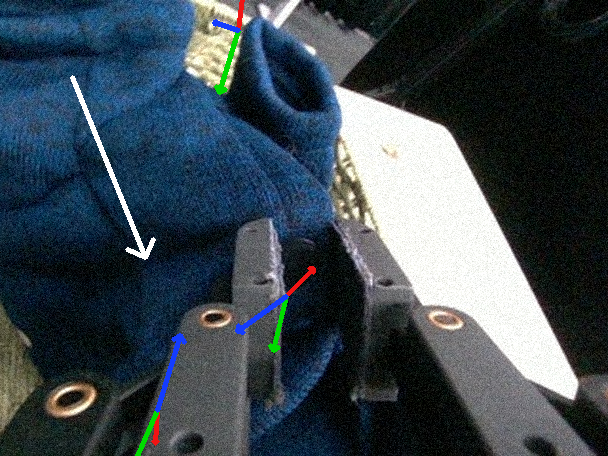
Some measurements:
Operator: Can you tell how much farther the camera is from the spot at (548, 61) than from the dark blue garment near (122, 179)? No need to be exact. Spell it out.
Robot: One hundred thirty-three centimetres
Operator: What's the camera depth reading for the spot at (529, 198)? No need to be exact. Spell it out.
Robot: One hundred forty-seven centimetres
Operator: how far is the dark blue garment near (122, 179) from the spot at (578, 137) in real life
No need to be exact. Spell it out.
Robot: One hundred fifty-nine centimetres
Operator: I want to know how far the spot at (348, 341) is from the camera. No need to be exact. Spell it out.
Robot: Nine centimetres
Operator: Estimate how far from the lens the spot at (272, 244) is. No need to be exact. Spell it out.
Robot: Nine centimetres
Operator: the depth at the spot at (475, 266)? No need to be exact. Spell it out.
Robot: Sixty centimetres
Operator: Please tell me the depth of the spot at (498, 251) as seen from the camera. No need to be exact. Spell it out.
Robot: Sixty-eight centimetres
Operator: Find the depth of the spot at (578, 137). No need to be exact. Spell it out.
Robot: One hundred thirty-eight centimetres
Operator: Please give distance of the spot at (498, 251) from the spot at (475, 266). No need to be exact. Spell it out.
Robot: Ten centimetres
